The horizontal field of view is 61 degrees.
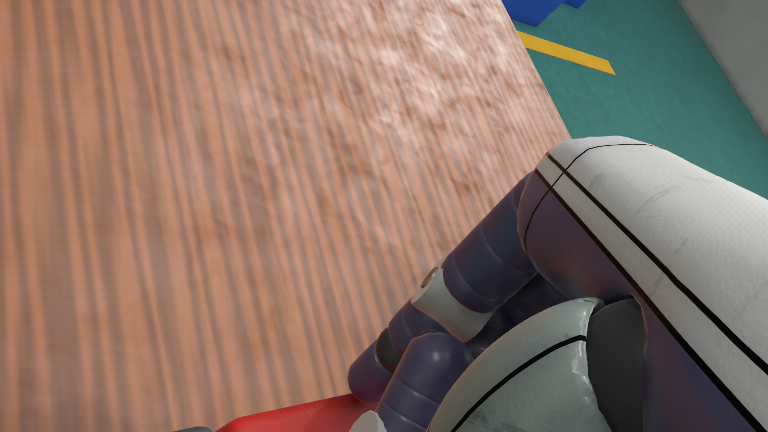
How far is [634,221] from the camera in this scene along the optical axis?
0.090 metres

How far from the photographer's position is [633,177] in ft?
0.324

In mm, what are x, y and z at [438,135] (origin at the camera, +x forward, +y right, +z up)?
(722, 61, 90)

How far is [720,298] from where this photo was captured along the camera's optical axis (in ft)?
0.222

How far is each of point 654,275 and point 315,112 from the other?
55.6 cm

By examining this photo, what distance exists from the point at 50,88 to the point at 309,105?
0.229m

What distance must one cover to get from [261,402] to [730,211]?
39.4 centimetres

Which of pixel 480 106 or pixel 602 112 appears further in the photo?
pixel 602 112

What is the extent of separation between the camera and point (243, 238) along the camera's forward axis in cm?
49.2

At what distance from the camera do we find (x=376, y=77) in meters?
0.707

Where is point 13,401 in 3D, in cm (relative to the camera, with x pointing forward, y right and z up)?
(34.7, -19.9, -10.0)

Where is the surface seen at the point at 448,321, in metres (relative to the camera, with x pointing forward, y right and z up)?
(0.152, 0.015, -0.025)

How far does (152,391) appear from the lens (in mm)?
394

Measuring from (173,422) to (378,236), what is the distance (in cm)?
25.0

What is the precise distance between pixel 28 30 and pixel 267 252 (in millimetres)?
237

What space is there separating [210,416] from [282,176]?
0.214 metres

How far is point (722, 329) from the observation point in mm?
65

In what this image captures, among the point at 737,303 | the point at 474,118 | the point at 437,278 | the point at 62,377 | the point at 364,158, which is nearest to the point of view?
the point at 737,303

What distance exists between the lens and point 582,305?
0.281ft

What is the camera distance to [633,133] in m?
3.217

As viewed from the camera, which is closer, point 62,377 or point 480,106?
point 62,377

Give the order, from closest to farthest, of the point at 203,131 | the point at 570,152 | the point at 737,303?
the point at 737,303
the point at 570,152
the point at 203,131
